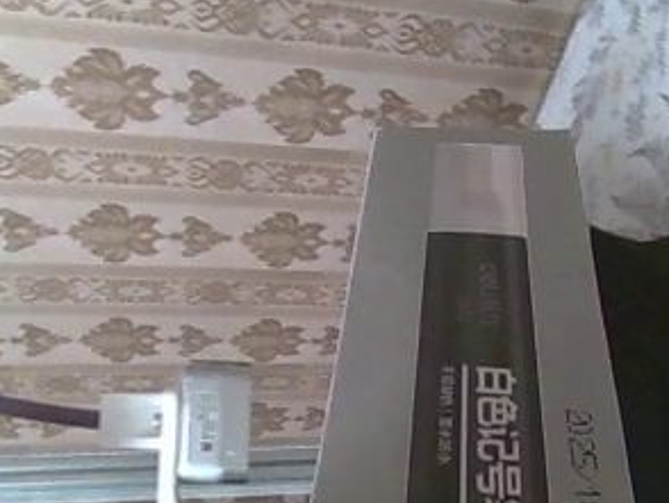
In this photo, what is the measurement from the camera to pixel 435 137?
14.1cm

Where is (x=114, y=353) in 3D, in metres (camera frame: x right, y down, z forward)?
(-0.205, 0.098, 0.869)

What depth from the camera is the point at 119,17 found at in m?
0.61

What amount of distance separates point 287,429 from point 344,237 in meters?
0.31

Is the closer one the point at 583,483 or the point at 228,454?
the point at 583,483

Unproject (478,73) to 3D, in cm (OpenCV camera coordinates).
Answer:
(10.7, -12.9, 66.2)

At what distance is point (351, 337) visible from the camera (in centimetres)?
10.6

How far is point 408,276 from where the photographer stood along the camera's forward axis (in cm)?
11.5

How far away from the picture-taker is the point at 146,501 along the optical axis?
99.4 cm

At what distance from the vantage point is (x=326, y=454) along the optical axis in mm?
93

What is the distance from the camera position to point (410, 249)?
12.0 cm

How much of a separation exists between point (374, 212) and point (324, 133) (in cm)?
57.1

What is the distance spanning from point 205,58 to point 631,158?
297mm

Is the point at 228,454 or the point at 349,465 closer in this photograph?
the point at 349,465

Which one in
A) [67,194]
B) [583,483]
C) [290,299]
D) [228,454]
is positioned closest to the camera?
[583,483]

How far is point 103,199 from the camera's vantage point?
72.4 centimetres

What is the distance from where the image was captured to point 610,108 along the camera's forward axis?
0.53 metres

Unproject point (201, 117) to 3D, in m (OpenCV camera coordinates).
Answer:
(-0.093, -0.094, 0.673)

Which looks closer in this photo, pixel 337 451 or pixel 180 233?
pixel 337 451

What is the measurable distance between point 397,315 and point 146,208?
64.6 centimetres

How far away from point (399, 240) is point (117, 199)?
0.63 m

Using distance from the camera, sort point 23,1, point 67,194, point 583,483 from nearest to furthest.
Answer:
point 583,483
point 23,1
point 67,194

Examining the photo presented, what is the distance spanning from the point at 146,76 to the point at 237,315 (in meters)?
0.27
